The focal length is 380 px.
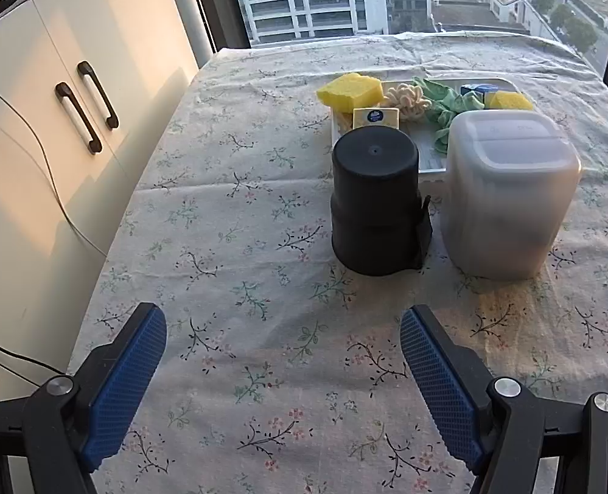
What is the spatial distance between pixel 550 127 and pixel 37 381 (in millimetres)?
658

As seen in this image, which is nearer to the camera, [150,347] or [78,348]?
[150,347]

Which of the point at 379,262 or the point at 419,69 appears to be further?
the point at 419,69

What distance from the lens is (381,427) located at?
0.874 feet

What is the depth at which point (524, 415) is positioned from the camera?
0.069m

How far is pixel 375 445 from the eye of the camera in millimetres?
259

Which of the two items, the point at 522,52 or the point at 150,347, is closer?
the point at 150,347

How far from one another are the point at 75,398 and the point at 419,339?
96 mm

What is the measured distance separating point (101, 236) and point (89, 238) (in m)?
0.026

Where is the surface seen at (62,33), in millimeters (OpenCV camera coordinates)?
(-350, -304, 396)

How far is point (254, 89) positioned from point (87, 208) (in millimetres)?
335

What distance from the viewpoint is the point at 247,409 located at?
289 mm

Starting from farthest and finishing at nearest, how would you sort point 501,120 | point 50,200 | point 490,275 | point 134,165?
point 134,165
point 50,200
point 490,275
point 501,120

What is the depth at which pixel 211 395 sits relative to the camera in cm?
30.1

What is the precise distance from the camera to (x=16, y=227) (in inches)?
14.70

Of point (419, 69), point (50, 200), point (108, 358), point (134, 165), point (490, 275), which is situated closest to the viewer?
point (108, 358)

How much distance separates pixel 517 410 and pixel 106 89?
655 mm

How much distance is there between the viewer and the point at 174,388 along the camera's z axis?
1.007 ft

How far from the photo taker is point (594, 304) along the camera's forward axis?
28.3 centimetres

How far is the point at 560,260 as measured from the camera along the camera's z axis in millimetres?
319

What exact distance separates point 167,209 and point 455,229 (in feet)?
1.083

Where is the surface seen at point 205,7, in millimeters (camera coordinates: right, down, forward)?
(-230, -567, 741)

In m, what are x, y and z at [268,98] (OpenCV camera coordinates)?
(-0.055, -0.232, 0.557)
